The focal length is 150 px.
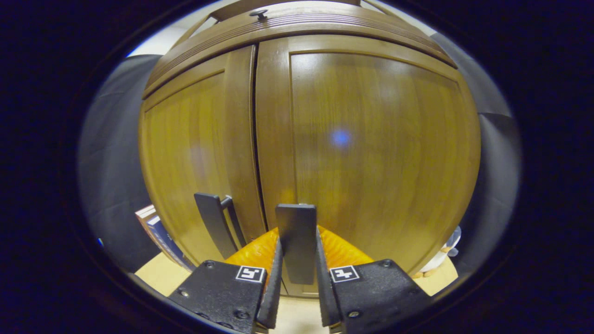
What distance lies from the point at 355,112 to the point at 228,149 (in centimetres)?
12.2

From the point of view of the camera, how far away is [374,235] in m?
0.136

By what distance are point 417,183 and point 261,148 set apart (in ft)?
0.520

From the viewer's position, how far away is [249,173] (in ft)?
0.443

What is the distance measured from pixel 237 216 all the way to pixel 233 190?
1.48 inches

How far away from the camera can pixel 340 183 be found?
0.127 m

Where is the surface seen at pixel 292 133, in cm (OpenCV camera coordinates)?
(-0.5, -3.5, 12.0)

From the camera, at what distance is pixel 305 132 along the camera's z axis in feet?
0.390

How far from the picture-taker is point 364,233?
5.41 inches

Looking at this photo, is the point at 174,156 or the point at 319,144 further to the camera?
the point at 174,156

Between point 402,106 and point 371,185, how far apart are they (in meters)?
0.089

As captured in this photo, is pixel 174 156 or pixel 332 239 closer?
pixel 332 239

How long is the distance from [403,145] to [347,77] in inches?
3.34

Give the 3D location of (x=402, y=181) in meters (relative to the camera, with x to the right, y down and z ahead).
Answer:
(0.099, 0.012, 0.115)

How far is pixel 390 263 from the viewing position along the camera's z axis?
2.28 inches

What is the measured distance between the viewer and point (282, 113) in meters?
0.116

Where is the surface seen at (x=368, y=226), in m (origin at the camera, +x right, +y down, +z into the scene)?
(0.075, 0.067, 0.134)

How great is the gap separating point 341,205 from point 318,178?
3.8 cm

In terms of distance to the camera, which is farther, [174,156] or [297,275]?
[174,156]

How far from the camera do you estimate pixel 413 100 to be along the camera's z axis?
9.1 cm

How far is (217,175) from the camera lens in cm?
14.9
